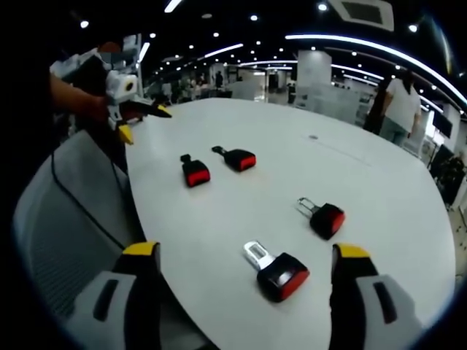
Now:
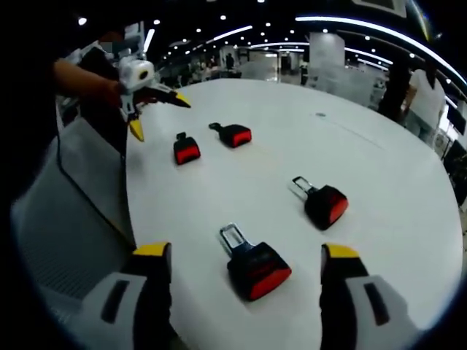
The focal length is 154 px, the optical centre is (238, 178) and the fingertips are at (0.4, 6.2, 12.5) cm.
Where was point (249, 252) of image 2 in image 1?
[274, 262]
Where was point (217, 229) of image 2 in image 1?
[240, 245]
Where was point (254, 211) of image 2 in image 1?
[268, 228]
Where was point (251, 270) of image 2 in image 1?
[277, 276]
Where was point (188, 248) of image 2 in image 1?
[215, 264]
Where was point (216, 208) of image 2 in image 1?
[232, 227]
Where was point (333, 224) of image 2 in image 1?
[334, 234]
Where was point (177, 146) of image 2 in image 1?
[187, 169]
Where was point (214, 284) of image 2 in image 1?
[244, 292]
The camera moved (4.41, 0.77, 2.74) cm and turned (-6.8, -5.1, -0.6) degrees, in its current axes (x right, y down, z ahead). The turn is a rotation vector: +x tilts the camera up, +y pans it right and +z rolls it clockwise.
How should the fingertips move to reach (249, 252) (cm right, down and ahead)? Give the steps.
Same point in image 1: (274, 262)
Lens distortion: too large to triangulate
Depth ≈ 13.1 cm
Right of the camera ≈ 1.0 cm
Down from the camera ≈ 6.9 cm
From the fingertips = (right, down, depth) − fingertips = (1.0, 6.9, 13.1) − (0.4, 6.2, 12.5) = (0.6, 0.7, 0.6) cm
Between the fingers? maybe
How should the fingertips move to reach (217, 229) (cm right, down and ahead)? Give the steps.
Same point in image 1: (240, 245)
Lens distortion: small
Without the rotation = (240, 245) rotated by (6.8, 5.1, 0.6) degrees = (253, 225)
Parallax in x = 253 − 217 = 36 px
Pixels from centre = 253 − 238 = 15 px
Depth = (focal length × move right − pixels from centre × move ahead) / parallax = (154 × 4.41 − 15 × 2.74) / 36 = (679.14 − 41.1) / 36 = 638.04 / 36 = 17.7 cm
Right of the camera ≈ -2.5 cm
Down from the camera ≈ 6.1 cm
From the fingertips = (right, down, depth) − fingertips = (-2.5, 6.1, 17.7) − (0.4, 6.2, 12.5) = (-2.9, -0.1, 5.2) cm
Between the fingers? no
